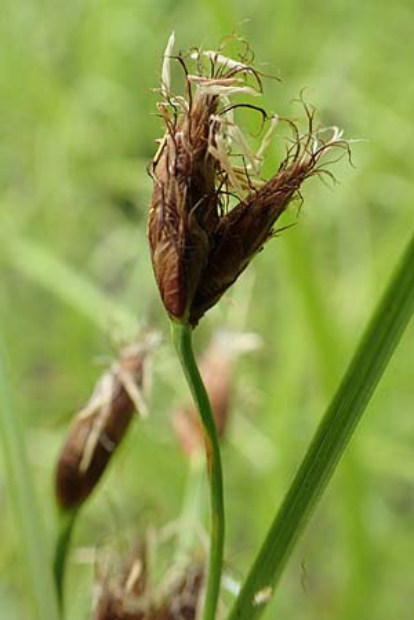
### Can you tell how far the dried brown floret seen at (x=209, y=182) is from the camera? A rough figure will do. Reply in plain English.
The camera sees the dried brown floret seen at (x=209, y=182) at a depth of 16cm.

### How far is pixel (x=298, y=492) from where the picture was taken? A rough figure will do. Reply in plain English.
In this image, the depth of pixel (x=298, y=492) is roughly 16cm.

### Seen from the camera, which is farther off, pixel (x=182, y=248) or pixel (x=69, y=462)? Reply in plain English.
In terms of distance to the camera, between pixel (x=182, y=248) and pixel (x=69, y=462) the larger belongs to pixel (x=69, y=462).

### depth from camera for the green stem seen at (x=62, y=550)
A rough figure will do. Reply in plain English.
The distance from the camera to the green stem seen at (x=62, y=550) is 19cm.

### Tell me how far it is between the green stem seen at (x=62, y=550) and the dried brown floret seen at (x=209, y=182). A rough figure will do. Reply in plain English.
The distance from the green stem seen at (x=62, y=550) to the dried brown floret seen at (x=209, y=182) is 5cm.

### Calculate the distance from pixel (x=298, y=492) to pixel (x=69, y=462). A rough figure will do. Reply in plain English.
The distance from pixel (x=298, y=492) to pixel (x=69, y=462) is 4cm.

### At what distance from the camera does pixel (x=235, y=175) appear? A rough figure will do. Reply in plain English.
Pixel (x=235, y=175) is at a depth of 16cm.

